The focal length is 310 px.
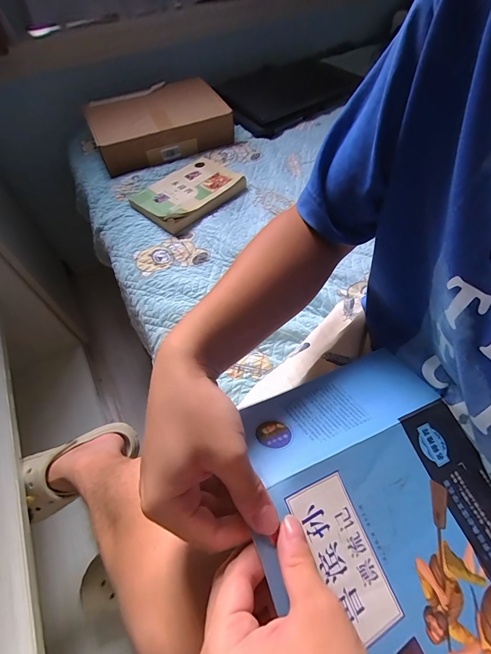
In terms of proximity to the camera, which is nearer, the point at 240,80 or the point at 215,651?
the point at 215,651

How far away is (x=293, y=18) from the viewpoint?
1.070 meters

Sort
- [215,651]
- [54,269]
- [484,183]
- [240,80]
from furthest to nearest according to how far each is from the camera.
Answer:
[54,269], [240,80], [484,183], [215,651]

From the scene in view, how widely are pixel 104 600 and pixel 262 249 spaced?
71.7 centimetres

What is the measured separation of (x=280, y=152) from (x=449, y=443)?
2.712 ft

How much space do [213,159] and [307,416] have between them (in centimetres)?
77.2

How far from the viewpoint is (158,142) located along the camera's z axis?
2.657ft

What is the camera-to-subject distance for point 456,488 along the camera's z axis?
260 millimetres

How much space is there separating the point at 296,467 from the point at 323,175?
0.839ft

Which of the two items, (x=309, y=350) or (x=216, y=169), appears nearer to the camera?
(x=309, y=350)

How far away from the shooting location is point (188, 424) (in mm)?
188

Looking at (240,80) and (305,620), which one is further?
(240,80)

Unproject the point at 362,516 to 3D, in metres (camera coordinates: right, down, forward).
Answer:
(0.086, 0.139, 0.229)

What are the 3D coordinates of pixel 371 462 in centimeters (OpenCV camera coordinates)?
(10.1, 10.9, 25.0)

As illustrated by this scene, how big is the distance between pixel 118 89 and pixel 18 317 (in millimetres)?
768

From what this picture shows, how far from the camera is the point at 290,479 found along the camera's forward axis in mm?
225

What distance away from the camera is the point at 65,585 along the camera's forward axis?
26.28 inches

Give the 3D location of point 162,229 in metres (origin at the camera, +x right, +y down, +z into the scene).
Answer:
(-0.187, -0.219, 0.701)

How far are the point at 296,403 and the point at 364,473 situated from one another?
0.080 metres

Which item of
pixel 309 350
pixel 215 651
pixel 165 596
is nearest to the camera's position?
pixel 215 651

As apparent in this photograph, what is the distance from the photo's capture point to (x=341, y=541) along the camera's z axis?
217mm

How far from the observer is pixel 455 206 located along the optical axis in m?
0.213

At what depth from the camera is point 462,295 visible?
0.225 m
